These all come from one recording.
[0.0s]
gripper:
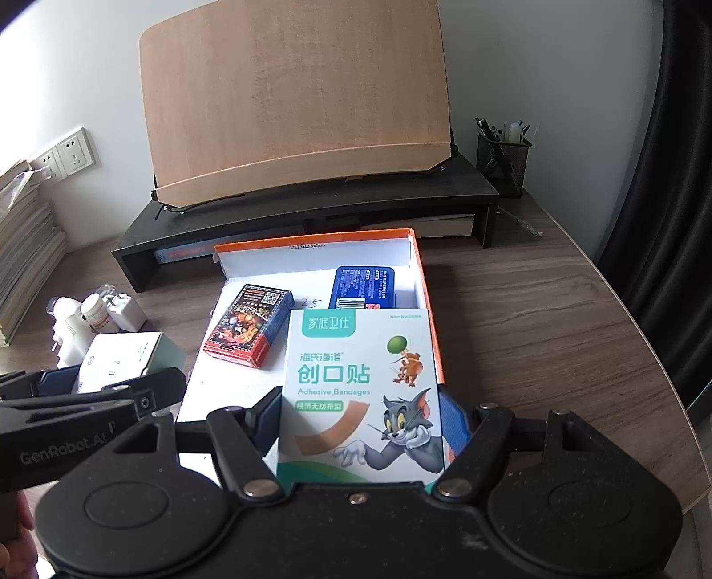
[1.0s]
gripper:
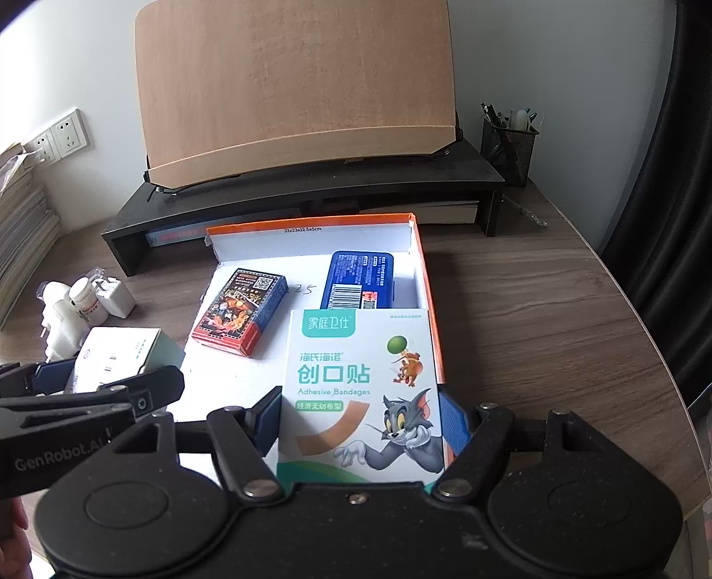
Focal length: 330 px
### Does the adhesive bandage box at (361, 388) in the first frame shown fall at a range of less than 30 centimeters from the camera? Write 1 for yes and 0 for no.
1

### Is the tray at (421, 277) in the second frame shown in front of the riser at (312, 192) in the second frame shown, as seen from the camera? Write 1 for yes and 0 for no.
1

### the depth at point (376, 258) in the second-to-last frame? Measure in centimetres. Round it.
Point (376, 258) in the second-to-last frame sits about 37 centimeters away.

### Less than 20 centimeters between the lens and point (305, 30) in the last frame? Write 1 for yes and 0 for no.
0

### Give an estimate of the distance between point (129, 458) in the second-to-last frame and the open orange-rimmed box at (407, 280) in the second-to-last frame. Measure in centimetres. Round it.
They're about 32 centimeters apart.

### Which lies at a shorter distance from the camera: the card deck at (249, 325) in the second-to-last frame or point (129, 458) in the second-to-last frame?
Point (129, 458) in the second-to-last frame is nearer.

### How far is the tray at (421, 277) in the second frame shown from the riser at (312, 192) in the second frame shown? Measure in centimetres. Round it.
roughly 15 centimeters

